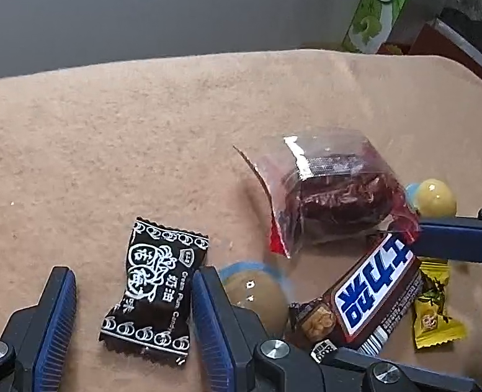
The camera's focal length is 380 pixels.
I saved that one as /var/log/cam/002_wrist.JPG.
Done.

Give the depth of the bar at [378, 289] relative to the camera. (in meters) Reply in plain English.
The depth is 0.136 metres.

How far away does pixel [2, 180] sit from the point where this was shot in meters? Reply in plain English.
Depth: 0.129 metres.

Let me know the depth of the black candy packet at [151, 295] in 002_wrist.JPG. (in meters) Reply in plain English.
It's 0.117 metres away.

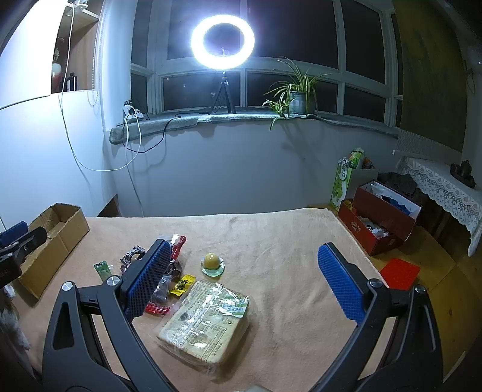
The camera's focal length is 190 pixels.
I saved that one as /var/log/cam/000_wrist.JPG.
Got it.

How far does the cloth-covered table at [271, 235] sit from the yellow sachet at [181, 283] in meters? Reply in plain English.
It comes to 0.195 metres.

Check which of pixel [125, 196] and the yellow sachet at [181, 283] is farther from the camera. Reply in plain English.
Pixel [125, 196] is more distant.

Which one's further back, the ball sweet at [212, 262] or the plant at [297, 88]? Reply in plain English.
The plant lies farther out.

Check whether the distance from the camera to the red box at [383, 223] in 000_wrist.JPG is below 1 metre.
yes

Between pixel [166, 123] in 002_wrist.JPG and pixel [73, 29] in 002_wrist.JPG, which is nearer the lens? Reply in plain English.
It looks like pixel [166, 123] in 002_wrist.JPG is nearer.

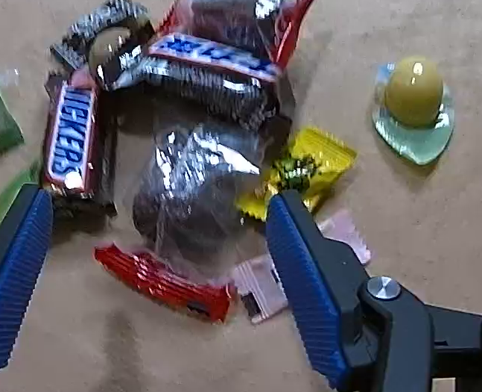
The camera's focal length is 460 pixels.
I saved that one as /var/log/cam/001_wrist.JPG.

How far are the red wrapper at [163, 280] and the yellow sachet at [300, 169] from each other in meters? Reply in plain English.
Estimated: 0.065 metres.

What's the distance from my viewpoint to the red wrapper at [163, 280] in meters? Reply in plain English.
About 0.160 metres.

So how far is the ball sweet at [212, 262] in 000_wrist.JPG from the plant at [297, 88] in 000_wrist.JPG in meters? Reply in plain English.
My estimate is 0.683 metres.

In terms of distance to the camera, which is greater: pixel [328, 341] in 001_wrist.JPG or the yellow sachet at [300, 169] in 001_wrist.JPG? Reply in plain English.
The yellow sachet at [300, 169] in 001_wrist.JPG lies farther out.

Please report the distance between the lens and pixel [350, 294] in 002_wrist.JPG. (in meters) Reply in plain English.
Depth: 0.131 metres.

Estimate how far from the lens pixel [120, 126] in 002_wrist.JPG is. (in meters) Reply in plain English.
Looks like 0.168 metres.

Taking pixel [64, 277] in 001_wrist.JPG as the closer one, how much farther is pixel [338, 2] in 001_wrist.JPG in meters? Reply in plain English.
My estimate is 0.044 metres.

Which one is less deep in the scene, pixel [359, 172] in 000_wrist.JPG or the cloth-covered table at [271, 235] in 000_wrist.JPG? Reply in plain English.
I'd say the cloth-covered table at [271, 235] in 000_wrist.JPG.

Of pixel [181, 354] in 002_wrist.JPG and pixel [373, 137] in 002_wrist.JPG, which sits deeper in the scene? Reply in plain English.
Looks like pixel [373, 137] in 002_wrist.JPG.

